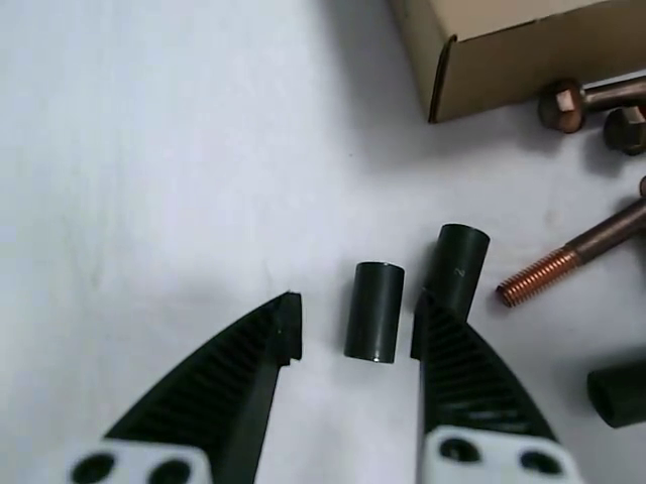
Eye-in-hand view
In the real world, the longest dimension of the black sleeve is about 33 mm.
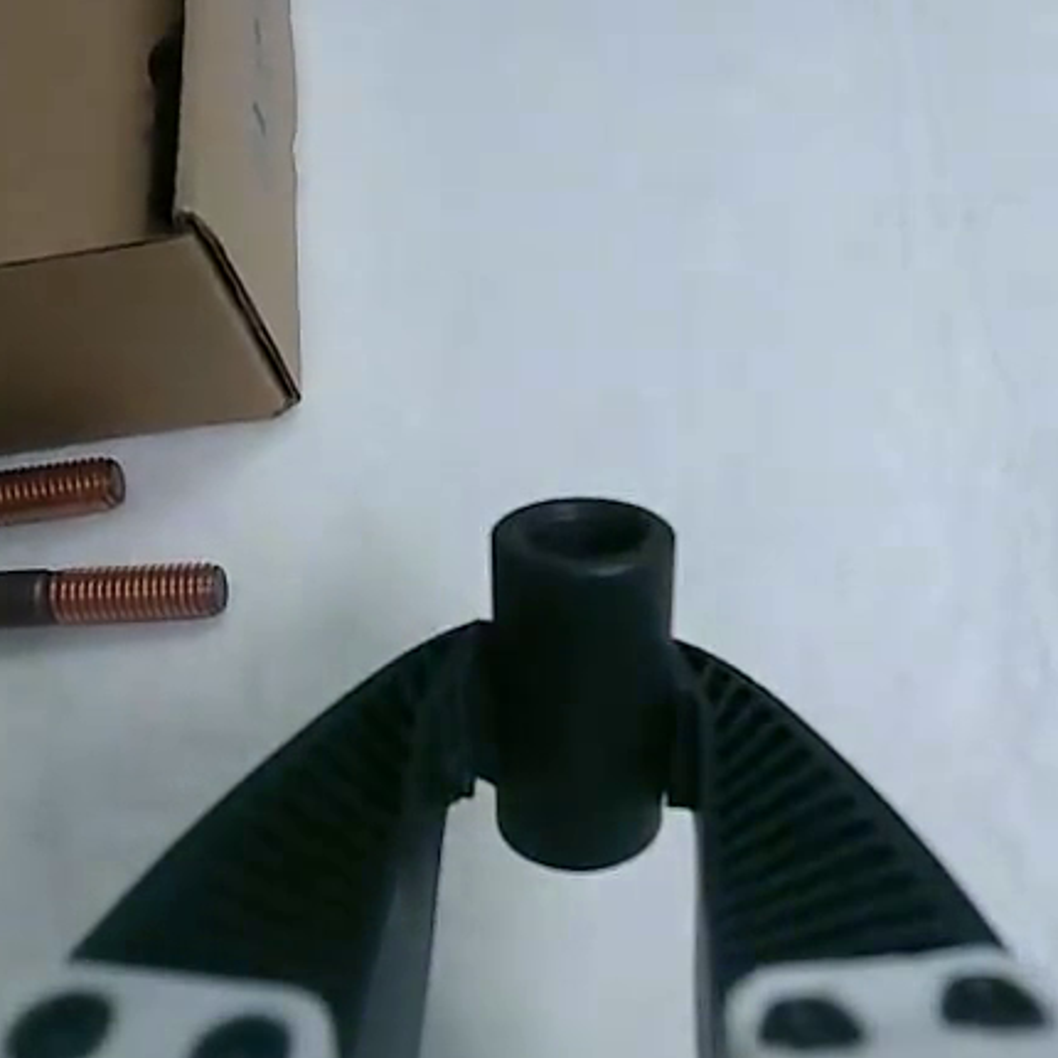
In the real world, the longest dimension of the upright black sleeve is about 41 mm.
